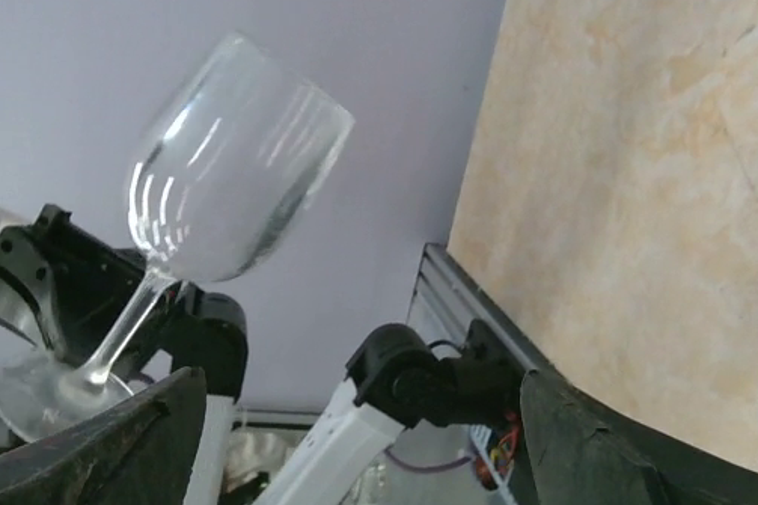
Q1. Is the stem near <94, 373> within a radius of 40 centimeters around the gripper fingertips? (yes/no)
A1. Yes

